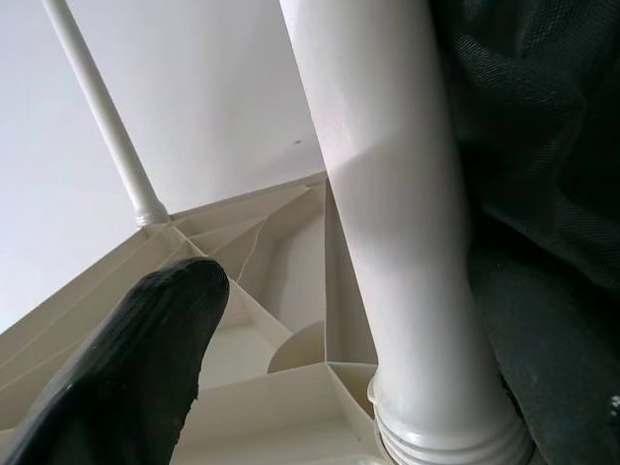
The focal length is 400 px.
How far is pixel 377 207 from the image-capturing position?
0.092 m

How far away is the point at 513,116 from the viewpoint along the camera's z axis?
7.4 centimetres

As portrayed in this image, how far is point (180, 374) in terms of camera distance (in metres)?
0.071

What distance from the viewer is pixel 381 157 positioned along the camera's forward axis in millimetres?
88

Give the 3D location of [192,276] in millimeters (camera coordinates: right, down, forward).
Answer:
(-25, 9, 84)

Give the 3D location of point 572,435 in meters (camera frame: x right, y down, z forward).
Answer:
(0.040, 0.031, 0.061)

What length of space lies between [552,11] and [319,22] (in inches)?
1.68

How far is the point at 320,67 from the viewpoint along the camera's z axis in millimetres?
86

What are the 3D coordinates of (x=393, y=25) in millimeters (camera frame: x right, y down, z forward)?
(17, -42, 80)

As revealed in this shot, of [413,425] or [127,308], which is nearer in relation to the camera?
[127,308]

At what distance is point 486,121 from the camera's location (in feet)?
0.262

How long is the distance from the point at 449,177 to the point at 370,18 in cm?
3.8

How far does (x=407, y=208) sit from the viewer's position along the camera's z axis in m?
0.090

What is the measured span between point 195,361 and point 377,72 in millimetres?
70

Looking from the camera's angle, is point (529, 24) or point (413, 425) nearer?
point (529, 24)

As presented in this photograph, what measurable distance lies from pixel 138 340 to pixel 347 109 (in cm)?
6.1

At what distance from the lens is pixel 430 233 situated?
9.1cm

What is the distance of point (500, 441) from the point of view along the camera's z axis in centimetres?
9.8

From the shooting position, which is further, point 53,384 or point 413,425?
point 413,425
